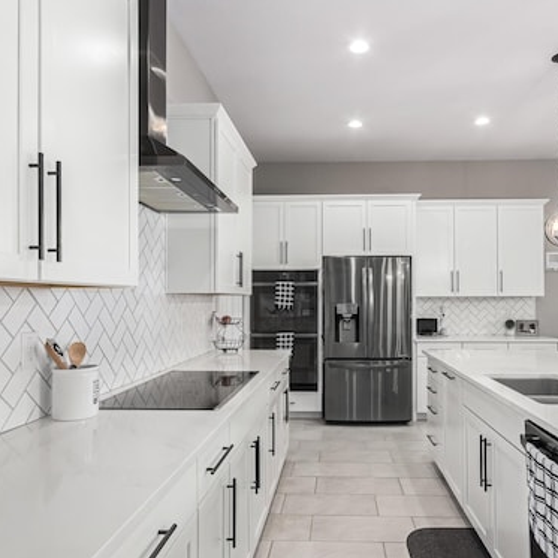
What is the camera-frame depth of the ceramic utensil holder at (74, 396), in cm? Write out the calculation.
Edges: (74, 367), (74, 421)
True span across the line of sight ≈ 17.2 cm
Span in the image = 421 − 367 = 54 px
Focal length ≈ 490 px
Depth = focal length × true span ÷ span in the image = 490 × 17.2 ÷ 54 = 156.1 cm
